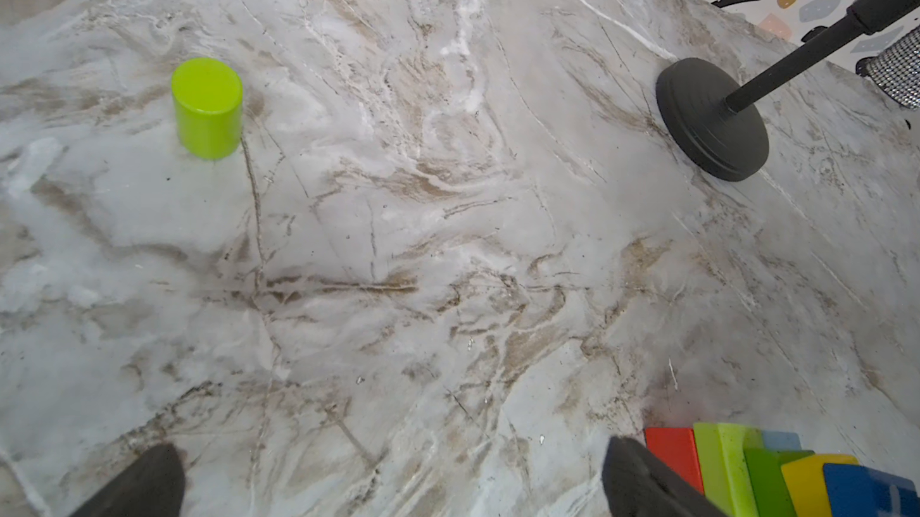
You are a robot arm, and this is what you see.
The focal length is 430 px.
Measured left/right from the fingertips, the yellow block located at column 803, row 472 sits 17.9 centimetres to the right.
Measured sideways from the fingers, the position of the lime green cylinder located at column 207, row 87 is 8.3 centimetres to the left.
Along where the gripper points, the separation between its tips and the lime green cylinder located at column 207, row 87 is 13.8 centimetres.
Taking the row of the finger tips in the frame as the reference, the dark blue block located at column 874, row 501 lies below it.
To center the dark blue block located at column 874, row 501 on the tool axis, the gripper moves 18.9 centimetres to the right and 7.7 centimetres down.
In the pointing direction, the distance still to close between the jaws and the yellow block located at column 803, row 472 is 5.9 centimetres.
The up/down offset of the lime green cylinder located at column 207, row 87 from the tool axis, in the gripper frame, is 5.4 centimetres up.
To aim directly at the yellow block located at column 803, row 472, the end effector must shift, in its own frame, down.
